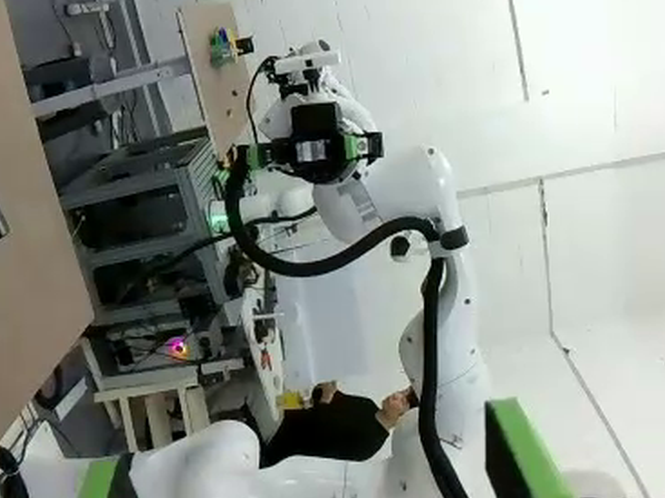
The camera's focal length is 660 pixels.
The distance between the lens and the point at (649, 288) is 441 cm.
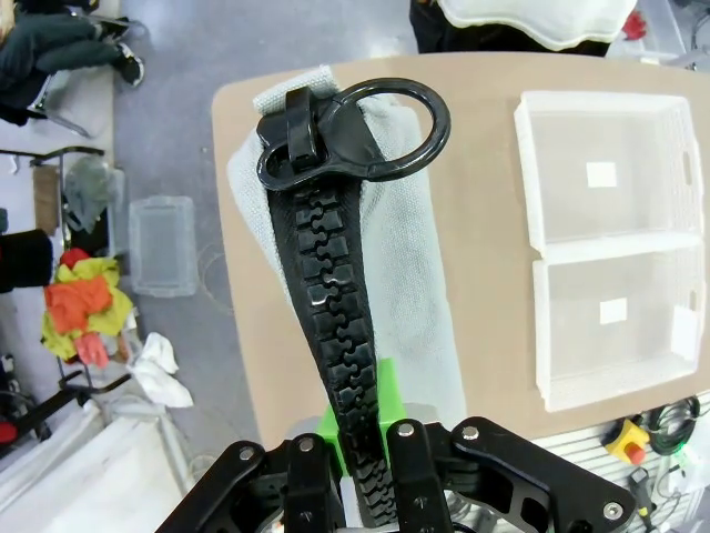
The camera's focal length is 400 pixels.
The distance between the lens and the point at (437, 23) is 63 cm.
